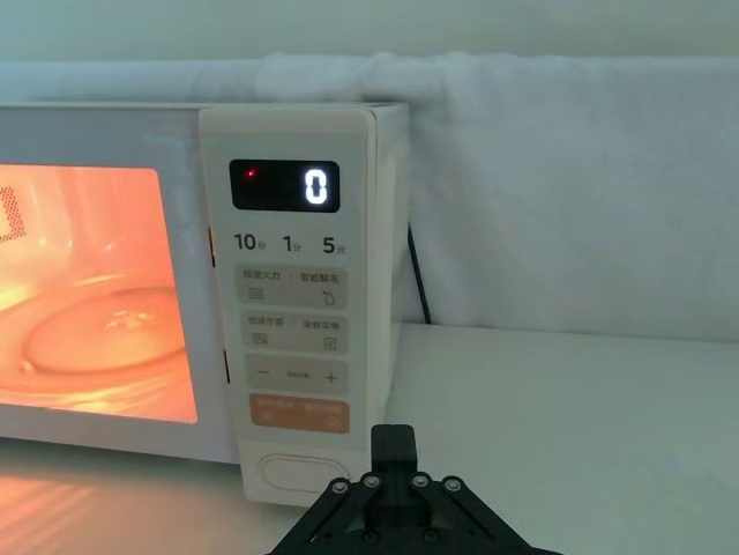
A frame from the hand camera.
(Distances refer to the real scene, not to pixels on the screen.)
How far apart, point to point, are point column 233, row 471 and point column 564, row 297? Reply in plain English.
Looks like 39.1cm.
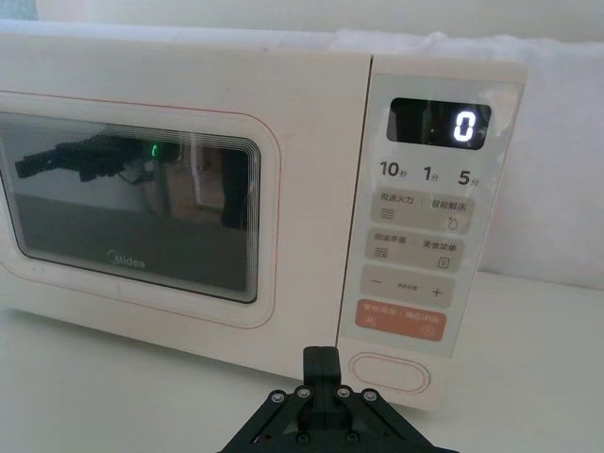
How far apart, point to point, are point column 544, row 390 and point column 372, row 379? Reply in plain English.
Looks like 17.1cm.
